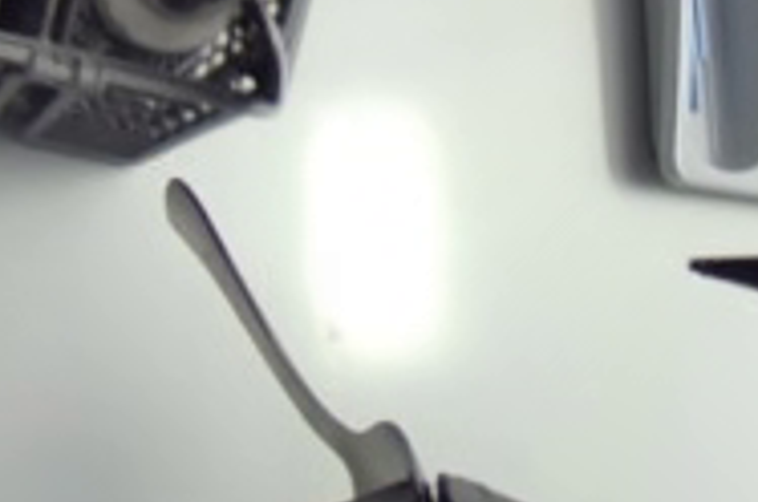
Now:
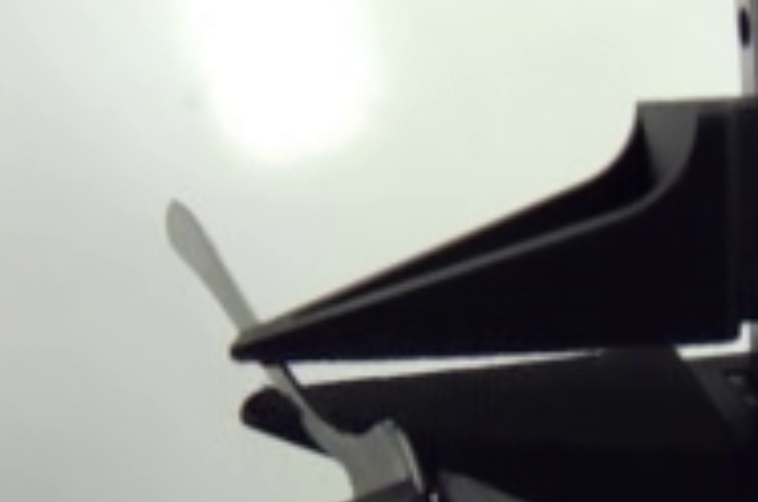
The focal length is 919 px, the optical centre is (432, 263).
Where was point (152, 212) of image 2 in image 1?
[279, 420]
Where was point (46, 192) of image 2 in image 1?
[195, 382]
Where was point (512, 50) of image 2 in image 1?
[609, 333]
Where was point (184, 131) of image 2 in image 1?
[320, 356]
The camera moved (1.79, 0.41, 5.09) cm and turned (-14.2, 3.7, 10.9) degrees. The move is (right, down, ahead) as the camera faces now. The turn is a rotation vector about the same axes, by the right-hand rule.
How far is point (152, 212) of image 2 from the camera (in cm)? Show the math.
Same point in image 1: (279, 420)
Lens distortion: too large to triangulate
Depth ≈ 30.9 cm
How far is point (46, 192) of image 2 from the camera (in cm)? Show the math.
Same point in image 1: (195, 382)
Lens distortion: too large to triangulate
Depth ≈ 28.5 cm
